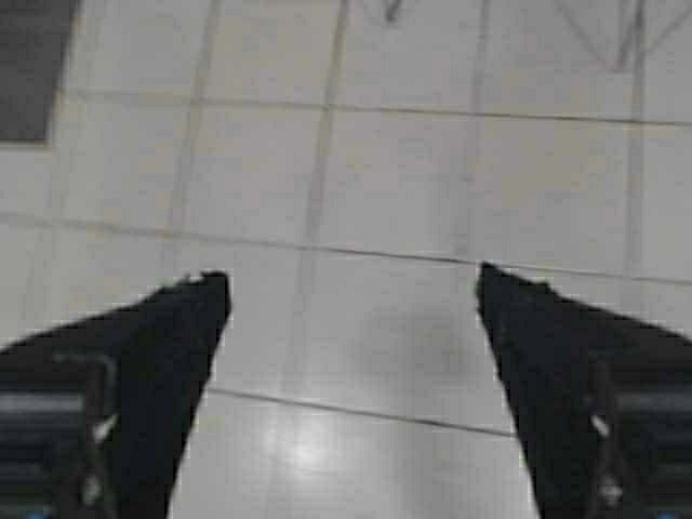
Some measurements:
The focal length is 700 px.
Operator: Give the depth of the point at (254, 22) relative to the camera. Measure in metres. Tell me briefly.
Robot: Approximately 1.51 metres.
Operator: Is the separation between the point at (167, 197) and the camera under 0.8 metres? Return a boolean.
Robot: False
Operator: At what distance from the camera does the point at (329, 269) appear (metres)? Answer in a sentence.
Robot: I'd say 1.34 metres.
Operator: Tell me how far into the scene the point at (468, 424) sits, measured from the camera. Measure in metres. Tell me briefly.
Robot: Close to 1.21 metres.
